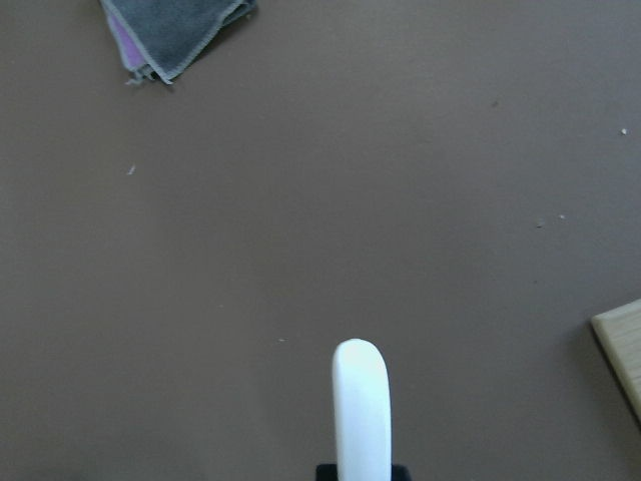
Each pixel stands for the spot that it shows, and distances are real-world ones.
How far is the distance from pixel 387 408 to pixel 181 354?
28.2cm

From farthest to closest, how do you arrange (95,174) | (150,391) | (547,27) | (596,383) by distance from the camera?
1. (95,174)
2. (150,391)
3. (547,27)
4. (596,383)

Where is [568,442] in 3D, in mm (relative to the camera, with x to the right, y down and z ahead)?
(162, 133, 303)

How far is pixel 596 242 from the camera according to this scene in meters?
0.314

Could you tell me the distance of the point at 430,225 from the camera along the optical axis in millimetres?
341

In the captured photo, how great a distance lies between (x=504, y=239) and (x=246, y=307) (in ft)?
0.656

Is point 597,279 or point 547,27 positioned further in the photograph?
point 547,27

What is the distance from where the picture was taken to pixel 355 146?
36.2 centimetres

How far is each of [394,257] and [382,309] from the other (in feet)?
0.130

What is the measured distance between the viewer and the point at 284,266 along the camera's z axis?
1.194 ft

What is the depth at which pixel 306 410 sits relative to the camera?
34.6 centimetres

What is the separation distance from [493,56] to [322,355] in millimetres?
257

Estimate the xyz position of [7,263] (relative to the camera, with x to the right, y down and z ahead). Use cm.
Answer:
(-29.1, 2.2, 42.7)

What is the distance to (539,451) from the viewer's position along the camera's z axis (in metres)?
0.306

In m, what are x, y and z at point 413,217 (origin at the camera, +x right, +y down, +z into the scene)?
(0.068, -0.016, 0.345)

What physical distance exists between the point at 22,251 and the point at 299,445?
30.6 centimetres

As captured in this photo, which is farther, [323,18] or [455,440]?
[323,18]

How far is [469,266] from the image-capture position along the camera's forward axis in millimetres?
331

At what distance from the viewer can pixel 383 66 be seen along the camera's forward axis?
364 mm

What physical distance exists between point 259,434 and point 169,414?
3.06 inches

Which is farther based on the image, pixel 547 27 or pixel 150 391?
pixel 150 391

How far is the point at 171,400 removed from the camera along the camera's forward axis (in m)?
0.372

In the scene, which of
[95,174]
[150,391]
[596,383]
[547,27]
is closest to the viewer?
[596,383]
